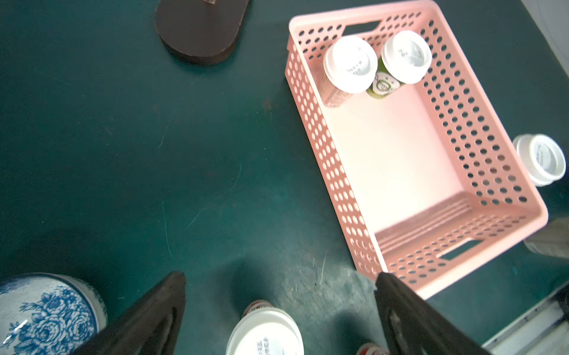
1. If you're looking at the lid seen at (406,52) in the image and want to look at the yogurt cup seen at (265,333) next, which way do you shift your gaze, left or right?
left
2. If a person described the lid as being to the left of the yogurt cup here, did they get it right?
no
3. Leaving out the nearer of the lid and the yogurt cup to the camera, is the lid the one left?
yes
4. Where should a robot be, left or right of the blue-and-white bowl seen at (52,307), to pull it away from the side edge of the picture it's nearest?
right
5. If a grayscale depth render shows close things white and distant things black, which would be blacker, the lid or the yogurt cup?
the lid
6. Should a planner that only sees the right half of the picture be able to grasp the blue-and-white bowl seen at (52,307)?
no
